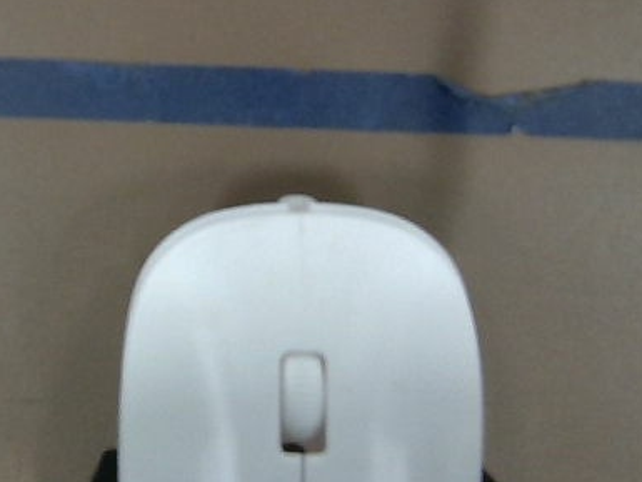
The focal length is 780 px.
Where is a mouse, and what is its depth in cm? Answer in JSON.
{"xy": [299, 446], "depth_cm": 12.5}
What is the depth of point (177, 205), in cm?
13.7
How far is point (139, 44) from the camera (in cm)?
12.8
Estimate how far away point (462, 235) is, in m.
0.139
